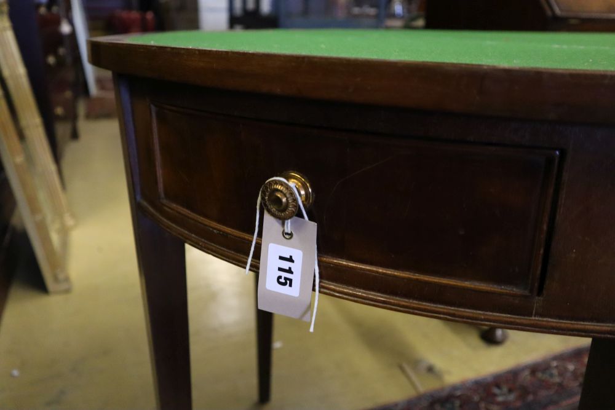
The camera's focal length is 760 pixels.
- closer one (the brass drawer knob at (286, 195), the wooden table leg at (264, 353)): The brass drawer knob
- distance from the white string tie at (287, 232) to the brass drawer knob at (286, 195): 1.5 in
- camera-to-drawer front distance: 22.3 in
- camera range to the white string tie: 23.4 in
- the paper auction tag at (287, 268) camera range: 24.0 in
